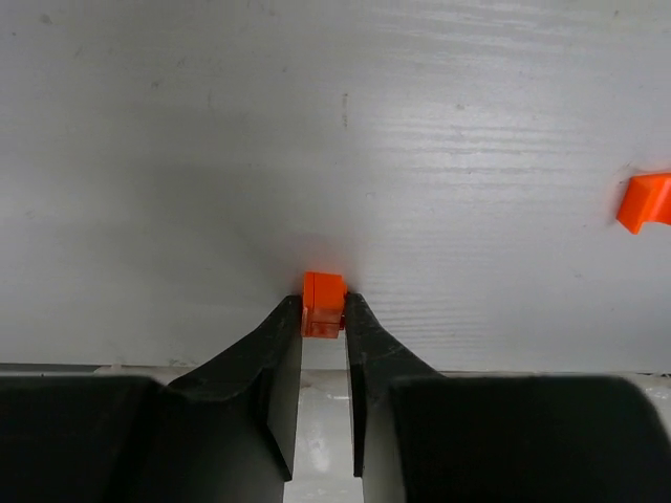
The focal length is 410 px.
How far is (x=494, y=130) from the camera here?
0.372ft

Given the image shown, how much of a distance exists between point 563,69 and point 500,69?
0.02m

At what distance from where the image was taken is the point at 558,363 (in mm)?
179

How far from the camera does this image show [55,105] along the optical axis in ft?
0.34

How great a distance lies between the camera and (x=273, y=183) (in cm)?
12.0

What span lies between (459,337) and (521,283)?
0.03 metres

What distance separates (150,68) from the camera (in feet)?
0.33

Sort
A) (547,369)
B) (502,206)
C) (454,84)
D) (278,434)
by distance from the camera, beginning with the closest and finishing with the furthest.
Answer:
(278,434), (454,84), (502,206), (547,369)

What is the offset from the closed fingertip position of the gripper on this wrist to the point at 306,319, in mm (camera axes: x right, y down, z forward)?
(-5, 4, -13)

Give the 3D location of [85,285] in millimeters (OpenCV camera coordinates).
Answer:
(-88, 10, 141)

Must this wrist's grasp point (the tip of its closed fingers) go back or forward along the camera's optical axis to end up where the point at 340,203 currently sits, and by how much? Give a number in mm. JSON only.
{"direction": "back", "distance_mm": 24}

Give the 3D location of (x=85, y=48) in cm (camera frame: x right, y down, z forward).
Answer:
(-6.0, -5.0, 9.6)

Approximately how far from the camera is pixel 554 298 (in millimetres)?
154

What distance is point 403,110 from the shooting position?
10.9 centimetres

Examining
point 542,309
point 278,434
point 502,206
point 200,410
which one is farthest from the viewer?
point 542,309

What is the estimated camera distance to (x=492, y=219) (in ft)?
0.43

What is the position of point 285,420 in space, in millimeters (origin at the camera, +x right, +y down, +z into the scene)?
(-12, 37, 93)

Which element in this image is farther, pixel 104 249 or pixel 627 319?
pixel 627 319

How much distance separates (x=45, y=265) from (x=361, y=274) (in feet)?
0.35

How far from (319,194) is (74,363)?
0.13 meters

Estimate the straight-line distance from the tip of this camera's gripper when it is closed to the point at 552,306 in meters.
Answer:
0.09

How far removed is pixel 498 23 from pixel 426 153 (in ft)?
0.12

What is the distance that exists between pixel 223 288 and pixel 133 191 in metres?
0.04

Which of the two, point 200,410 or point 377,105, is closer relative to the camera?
point 200,410

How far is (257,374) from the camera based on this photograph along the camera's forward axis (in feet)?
0.25

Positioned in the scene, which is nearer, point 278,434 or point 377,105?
point 278,434

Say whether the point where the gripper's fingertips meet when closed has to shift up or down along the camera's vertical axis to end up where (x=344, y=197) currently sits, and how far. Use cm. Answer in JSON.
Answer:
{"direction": "up", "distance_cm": 3.4}
